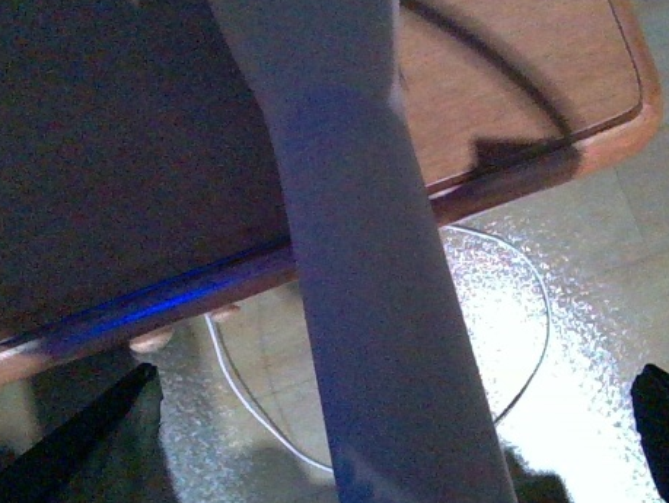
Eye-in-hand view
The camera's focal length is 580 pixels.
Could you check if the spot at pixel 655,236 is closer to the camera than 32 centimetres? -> no
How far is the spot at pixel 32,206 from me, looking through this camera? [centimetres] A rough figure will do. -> around 16 centimetres
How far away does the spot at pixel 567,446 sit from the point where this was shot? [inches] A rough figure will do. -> around 25 inches
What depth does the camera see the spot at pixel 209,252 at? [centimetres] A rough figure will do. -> around 16 centimetres
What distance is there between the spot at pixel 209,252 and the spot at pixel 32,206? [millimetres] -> around 54 millimetres
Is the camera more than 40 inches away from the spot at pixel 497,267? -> no
